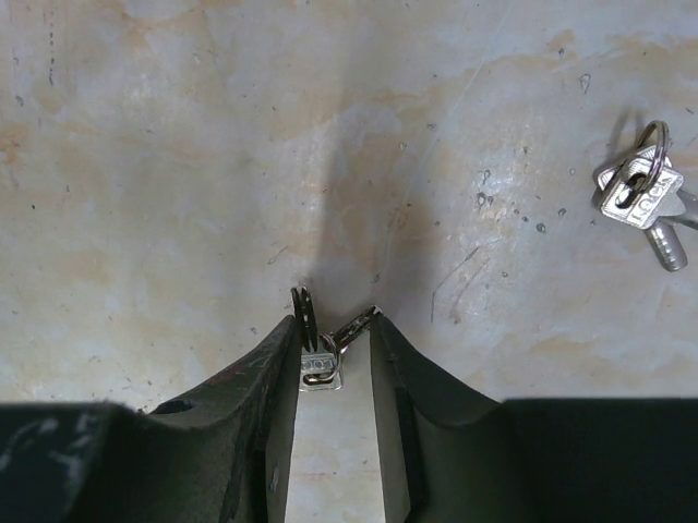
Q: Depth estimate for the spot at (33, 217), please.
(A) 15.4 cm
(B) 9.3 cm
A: (A) 15.4 cm
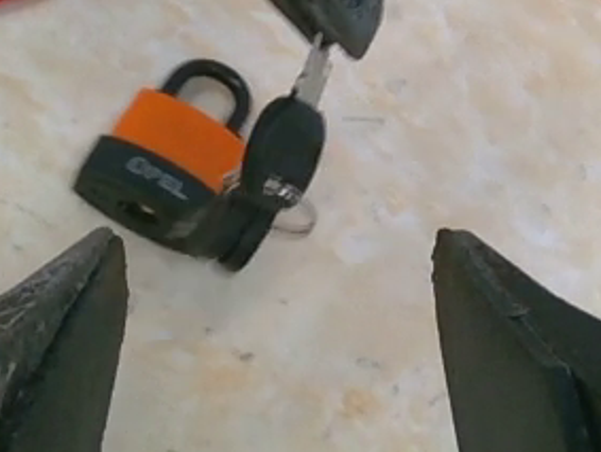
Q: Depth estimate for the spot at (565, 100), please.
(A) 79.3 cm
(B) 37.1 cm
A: (B) 37.1 cm
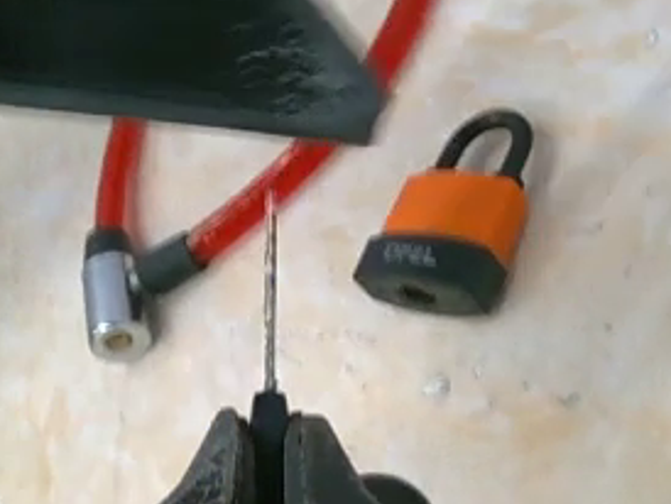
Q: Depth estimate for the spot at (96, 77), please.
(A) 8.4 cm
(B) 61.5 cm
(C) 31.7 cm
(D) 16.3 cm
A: (D) 16.3 cm
